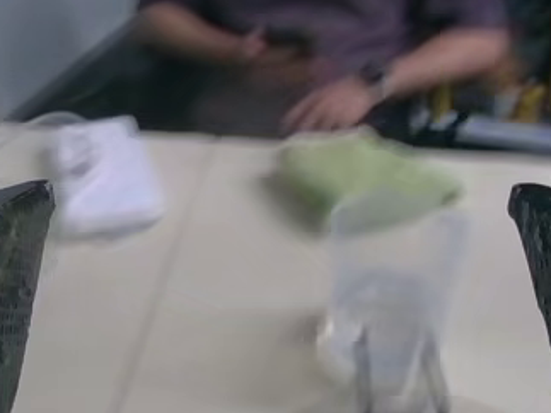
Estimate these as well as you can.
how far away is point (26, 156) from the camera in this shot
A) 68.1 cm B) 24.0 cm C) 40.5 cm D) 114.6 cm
A
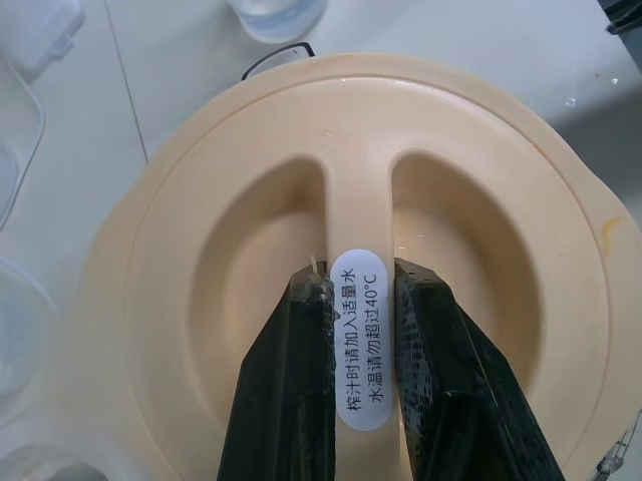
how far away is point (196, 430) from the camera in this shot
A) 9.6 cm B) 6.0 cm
A
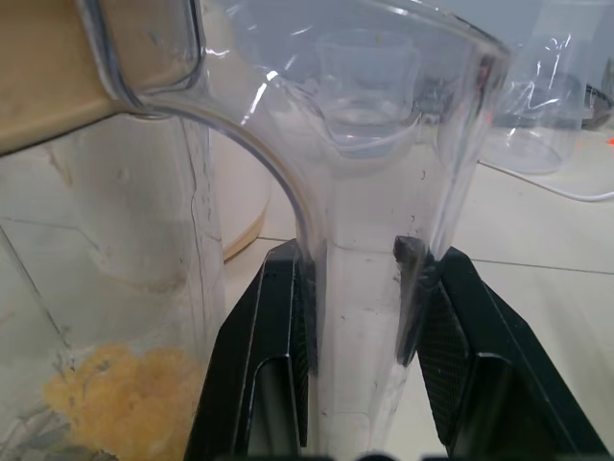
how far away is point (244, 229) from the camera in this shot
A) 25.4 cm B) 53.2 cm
A
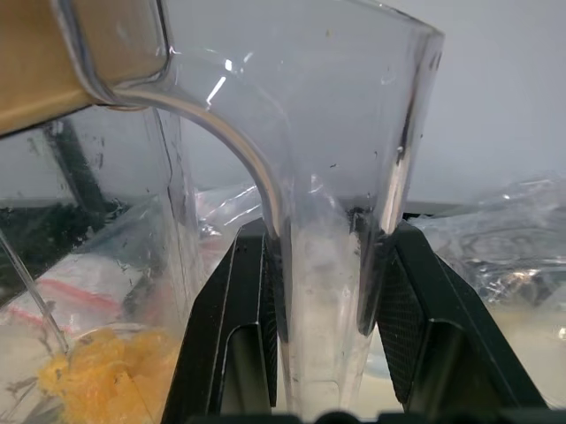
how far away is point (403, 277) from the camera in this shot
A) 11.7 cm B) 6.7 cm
B
